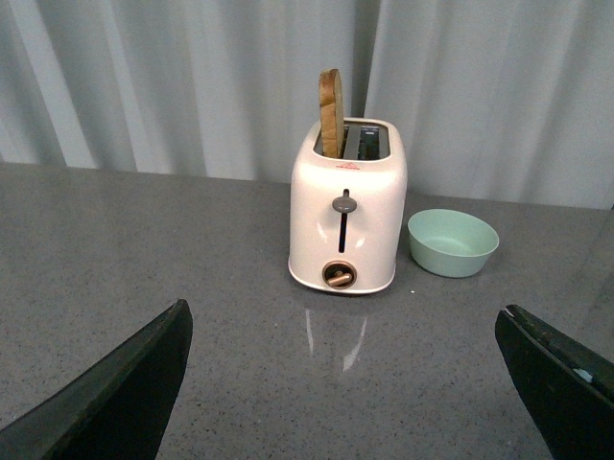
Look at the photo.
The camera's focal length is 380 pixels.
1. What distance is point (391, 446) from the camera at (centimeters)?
Roughly 31 cm
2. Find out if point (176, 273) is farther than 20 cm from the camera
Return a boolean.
True
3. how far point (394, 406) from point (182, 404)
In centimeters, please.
Roughly 19 cm
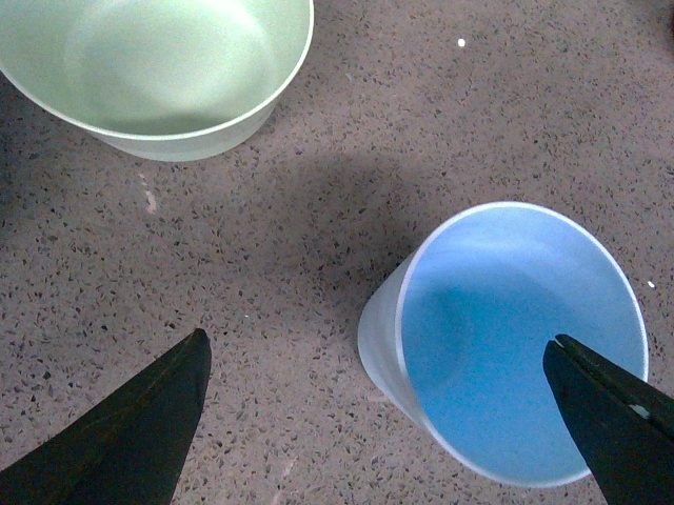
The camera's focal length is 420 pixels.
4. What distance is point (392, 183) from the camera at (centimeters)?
Roughly 21 cm
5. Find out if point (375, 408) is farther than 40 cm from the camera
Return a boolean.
False
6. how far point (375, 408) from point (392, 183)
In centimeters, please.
Roughly 11 cm
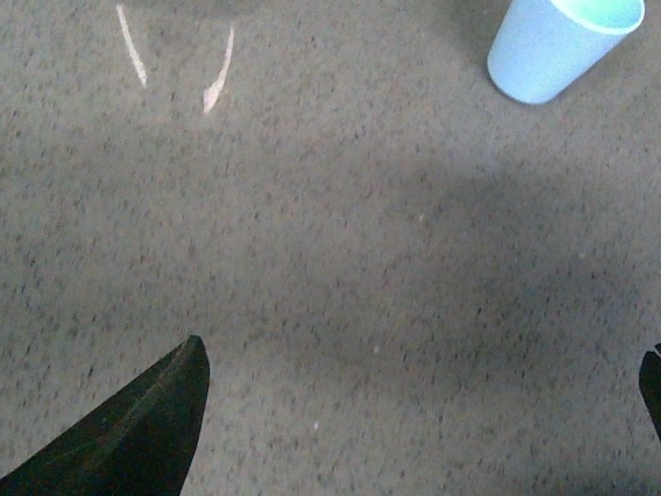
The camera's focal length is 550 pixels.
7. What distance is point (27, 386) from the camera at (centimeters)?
Roughly 24 cm
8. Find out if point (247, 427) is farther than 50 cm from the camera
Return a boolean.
False
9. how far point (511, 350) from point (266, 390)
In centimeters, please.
Roughly 13 cm
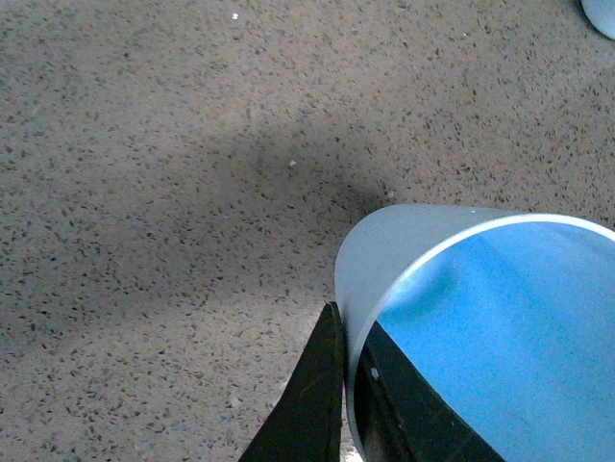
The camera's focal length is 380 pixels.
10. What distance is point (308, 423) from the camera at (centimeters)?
Roughly 6 cm
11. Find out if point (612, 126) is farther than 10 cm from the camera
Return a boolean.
True
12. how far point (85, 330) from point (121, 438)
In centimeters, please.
Roughly 5 cm
